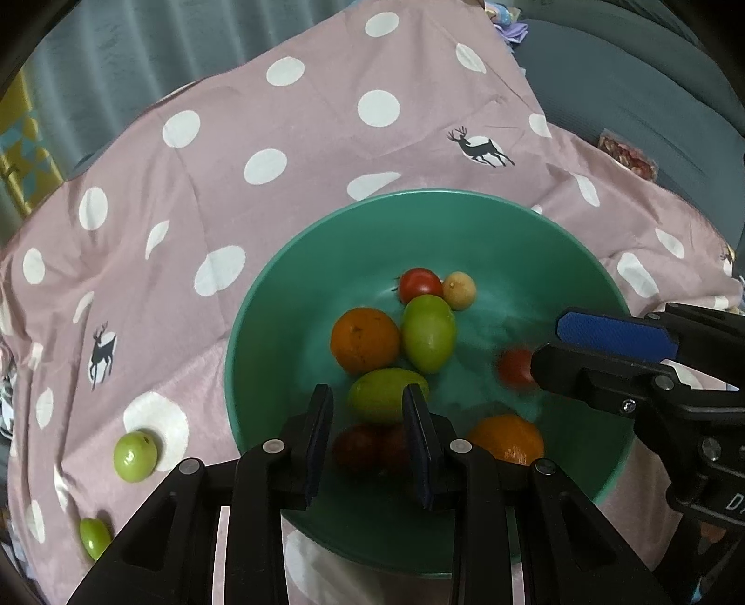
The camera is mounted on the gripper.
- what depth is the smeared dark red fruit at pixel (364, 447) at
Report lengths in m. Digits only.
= 0.141
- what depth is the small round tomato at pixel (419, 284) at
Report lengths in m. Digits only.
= 0.199
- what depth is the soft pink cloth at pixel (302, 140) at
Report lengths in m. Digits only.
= 0.375
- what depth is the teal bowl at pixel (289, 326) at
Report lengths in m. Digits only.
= 0.171
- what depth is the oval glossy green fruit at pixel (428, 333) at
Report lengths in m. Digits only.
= 0.167
